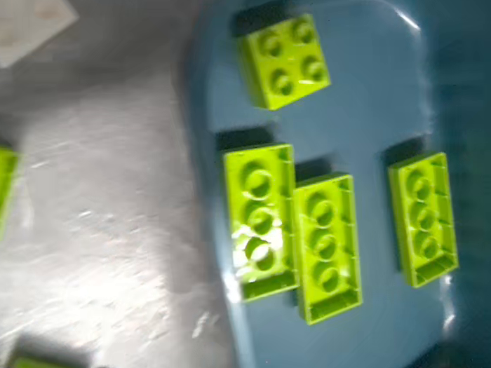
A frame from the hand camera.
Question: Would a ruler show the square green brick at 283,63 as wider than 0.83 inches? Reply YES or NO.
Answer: YES

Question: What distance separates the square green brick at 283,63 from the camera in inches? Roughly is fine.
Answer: ~8 inches

